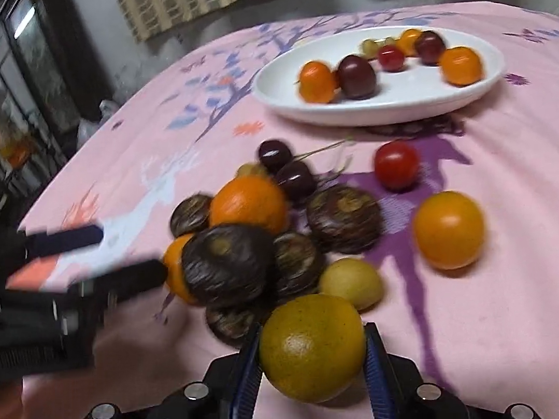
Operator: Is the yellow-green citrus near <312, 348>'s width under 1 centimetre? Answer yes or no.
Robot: no
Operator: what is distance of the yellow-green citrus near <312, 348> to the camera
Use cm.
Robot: 10.0 centimetres
